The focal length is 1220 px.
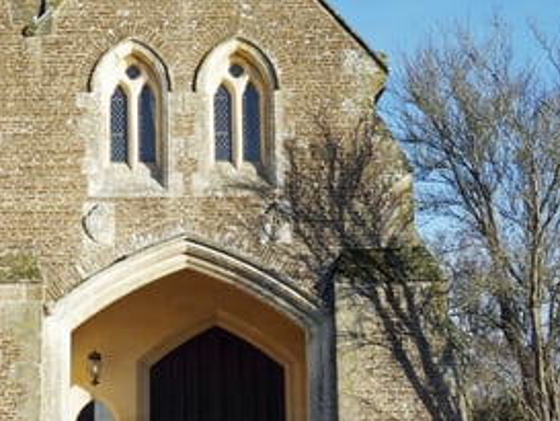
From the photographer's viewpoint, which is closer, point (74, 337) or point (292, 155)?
point (292, 155)

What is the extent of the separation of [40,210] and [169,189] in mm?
1988

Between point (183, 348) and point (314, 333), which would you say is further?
point (183, 348)

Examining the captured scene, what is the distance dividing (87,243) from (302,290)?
10.8ft

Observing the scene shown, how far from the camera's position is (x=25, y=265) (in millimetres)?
17870

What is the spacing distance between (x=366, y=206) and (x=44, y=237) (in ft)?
16.0

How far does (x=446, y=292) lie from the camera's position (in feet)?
60.6

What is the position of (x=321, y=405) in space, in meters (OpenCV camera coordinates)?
(0.60, 2.92, 18.61)

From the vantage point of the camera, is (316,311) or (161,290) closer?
(316,311)

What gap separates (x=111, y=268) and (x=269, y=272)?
7.80 feet

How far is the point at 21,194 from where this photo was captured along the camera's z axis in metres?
18.3

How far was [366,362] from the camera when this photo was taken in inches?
712

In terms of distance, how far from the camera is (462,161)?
19240 millimetres

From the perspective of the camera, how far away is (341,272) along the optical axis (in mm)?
18253

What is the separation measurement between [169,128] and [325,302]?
3542 millimetres

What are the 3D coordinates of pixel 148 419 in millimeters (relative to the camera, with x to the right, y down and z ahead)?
(-2424, 3874, 22569)

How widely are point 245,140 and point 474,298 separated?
4.34 meters

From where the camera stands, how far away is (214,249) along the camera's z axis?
1845 centimetres

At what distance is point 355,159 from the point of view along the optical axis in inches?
743

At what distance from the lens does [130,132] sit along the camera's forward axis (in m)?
18.9

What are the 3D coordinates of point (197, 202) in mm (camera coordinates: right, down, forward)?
(-1244, -125, 18568)
